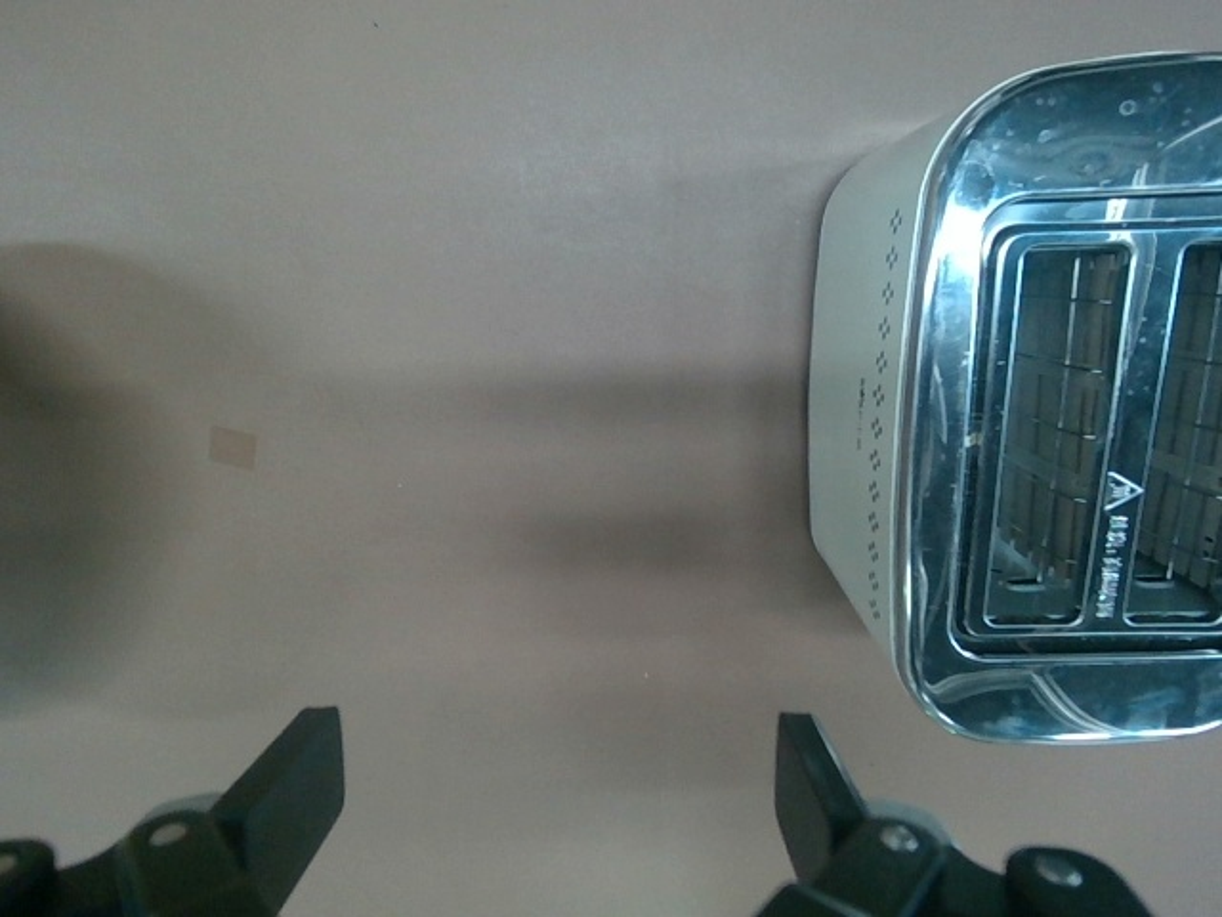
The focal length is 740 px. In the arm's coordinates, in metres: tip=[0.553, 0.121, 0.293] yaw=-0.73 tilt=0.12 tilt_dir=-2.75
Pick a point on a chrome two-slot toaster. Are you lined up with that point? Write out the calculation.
Chrome two-slot toaster: pixel (1032, 505)
Going straight down, the gripper lands at: (617, 452)
Error right in the image ≈ 0.167 m
Error up in the image ≈ 0.014 m (measured in the arm's xy plane; from this camera angle, the point appears below the landing spot)
Image right, in the arm's axes = (cos(yaw), sin(yaw)) = (cos(-0.73), sin(-0.73)) = (0.745, -0.667)
Image up, in the arm's axes = (-sin(yaw), cos(yaw)) = (0.667, 0.745)
Move = error right × image right + error up × image up = 0.167 × (0.745, -0.667) + 0.014 × (0.667, 0.745) = (0.134, -0.101) m
Target = tip + move = (0.553, 0.121) + (0.134, -0.101) = (0.687, 0.020) m
Length of the move = √(0.134² + (-0.101)²) = 0.168 m
Lined up (within 0.02 m)? 0.168 ≥ 0.02, so no
